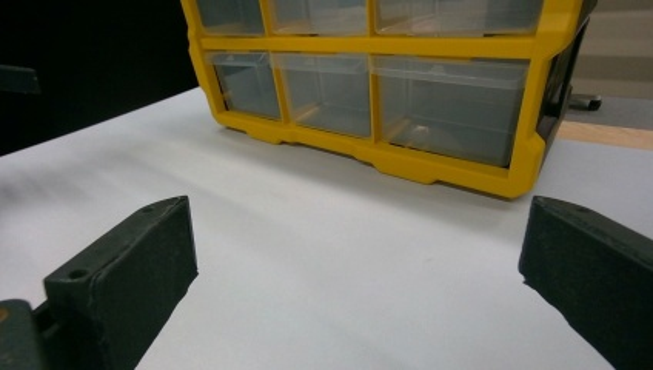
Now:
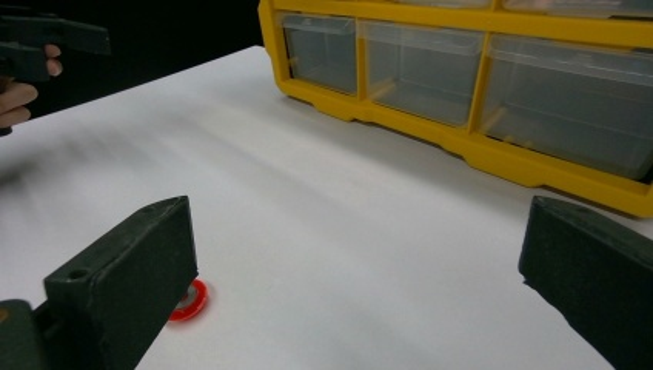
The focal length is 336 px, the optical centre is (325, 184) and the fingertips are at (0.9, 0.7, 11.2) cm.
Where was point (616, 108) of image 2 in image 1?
[476, 108]
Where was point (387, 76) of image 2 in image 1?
[309, 101]
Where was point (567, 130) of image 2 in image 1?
[449, 131]
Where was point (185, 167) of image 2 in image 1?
[123, 198]
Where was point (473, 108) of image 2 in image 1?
[373, 120]
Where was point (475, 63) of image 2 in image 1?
[366, 81]
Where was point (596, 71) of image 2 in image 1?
[449, 78]
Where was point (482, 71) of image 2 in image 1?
[373, 87]
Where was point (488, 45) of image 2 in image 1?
[371, 64]
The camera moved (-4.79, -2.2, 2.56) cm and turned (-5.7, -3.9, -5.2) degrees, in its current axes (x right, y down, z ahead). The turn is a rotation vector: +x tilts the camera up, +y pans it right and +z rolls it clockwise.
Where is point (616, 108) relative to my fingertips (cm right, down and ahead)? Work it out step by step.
Same point in image 1: (476, 108)
Lens distortion: small
Corrected for the turn = (476, 108) rotated by (5.7, 3.9, 5.2) degrees = (517, 85)
Parallax in x = 517 - 616 = -99 px
Pixels from centre = 517 - 325 = 192 px
Depth = (focal length * move right - pixels from centre * move ahead) / parallax = (336 * (-4.79) - 192 * 2.56) / (-99) = (-1609.44 - 491.52) / (-99) = -2100.96 / (-99) = 21.2 cm
Right of the camera: about 18.6 cm
Down from the camera: about -4.8 cm
Offset = (right, down, depth) - fingertips = (18.6, -4.8, 21.2) - (0.9, 0.7, 11.2) = (17.7, -5.5, 10.0) cm
Between the fingers? no
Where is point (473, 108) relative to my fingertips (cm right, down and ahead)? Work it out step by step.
Same point in image 1: (373, 120)
Lens distortion: small
Corrected for the turn = (373, 120) rotated by (5.7, 3.9, 5.2) degrees = (405, 89)
Parallax in x = 405 - 473 = -68 px
Pixels from centre = 405 - 325 = 80 px
Depth = (focal length * move right - pixels from centre * move ahead) / parallax = (336 * (-4.79) - 80 * 2.56) / (-68) = (-1609.44 - 204.8) / (-68) = -1814.24 / (-68) = 26.7 cm
Right of the camera = (x - centre x) * depth / focal length = (473 - 325) * 26.7 / 336 = 11.8 cm
Down from the camera = (y - centre y) * depth / focal length = (108 - 184) * 26.7 / 336 = -6.0 cm
Offset = (right, down, depth) - fingertips = (11.8, -6.0, 26.7) - (0.9, 0.7, 11.2) = (10.9, -6.7, 15.5) cm
Between the fingers? no
